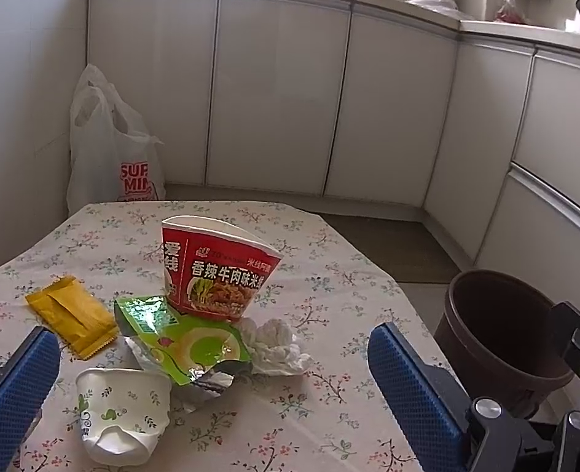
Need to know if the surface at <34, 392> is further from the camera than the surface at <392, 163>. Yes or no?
no
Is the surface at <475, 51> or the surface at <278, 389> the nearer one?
That would be the surface at <278, 389>.
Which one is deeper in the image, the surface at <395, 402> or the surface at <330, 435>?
Probably the surface at <330, 435>.
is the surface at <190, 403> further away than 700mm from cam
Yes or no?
no
